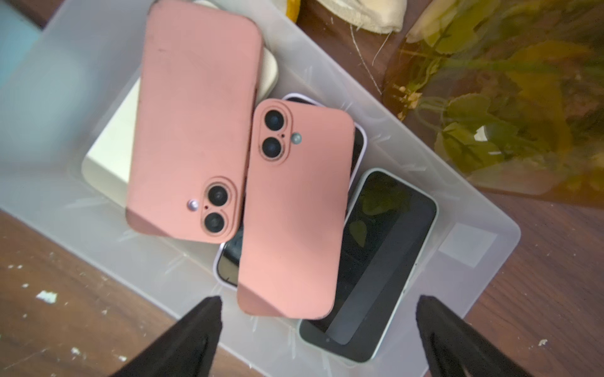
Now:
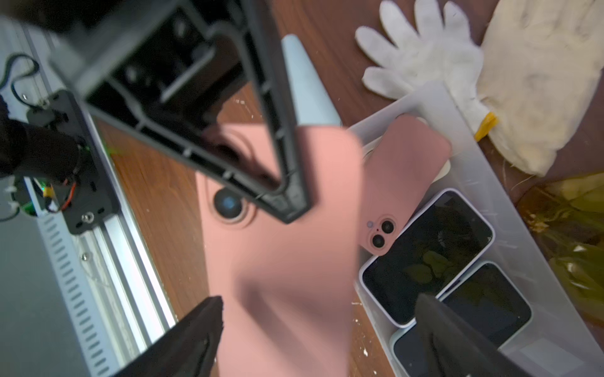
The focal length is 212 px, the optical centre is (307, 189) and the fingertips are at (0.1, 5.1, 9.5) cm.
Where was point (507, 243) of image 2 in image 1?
[381, 135]
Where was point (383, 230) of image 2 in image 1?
[214, 203]
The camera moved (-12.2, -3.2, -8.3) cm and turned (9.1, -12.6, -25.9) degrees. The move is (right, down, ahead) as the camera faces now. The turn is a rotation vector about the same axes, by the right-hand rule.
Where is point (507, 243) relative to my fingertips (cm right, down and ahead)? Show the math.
Same point in image 1: (381, 135)
Lens distortion: small
Corrected for the turn = (381, 135) rotated by (-9.1, 12.6, 25.9) degrees = (446, 217)
Parallax in x = 446 - 507 = -61 px
Pixels from centre = 446 - 307 = 139 px
Depth = (focal length × move right - pixels from centre × move ahead) / parallax = (212 × (-12.2) - 139 × (-8.3)) / (-61) = (-2586.4 - (-1153.7)) / (-61) = -1432.7 / (-61) = 23.5 cm
Right of the camera ≈ 22.3 cm
Down from the camera ≈ 5.6 cm
From the fingertips = (right, down, depth) - fingertips = (22.3, 5.6, 23.5) - (0.1, 5.1, 9.5) = (22.2, 0.5, 14.0) cm
Between the fingers? no
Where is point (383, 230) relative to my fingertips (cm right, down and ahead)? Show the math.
Same point in image 1: (214, 203)
Lens distortion: small
Corrected for the turn = (214, 203) rotated by (-9.1, 12.6, 25.9) degrees = (259, 204)
Parallax in x = 259 - 383 = -124 px
Pixels from centre = 259 - 307 = -48 px
Depth = (focal length × move right - pixels from centre × move ahead) / parallax = (212 × (-12.2) - (-48) × (-8.3)) / (-124) = (-2586.4 - 398.4) / (-124) = -2984.8 / (-124) = 24.1 cm
Right of the camera ≈ 8.7 cm
Down from the camera ≈ 4.4 cm
From the fingertips = (right, down, depth) - fingertips = (8.7, 4.4, 24.1) - (0.1, 5.1, 9.5) = (8.6, -0.7, 14.6) cm
Between the fingers? no
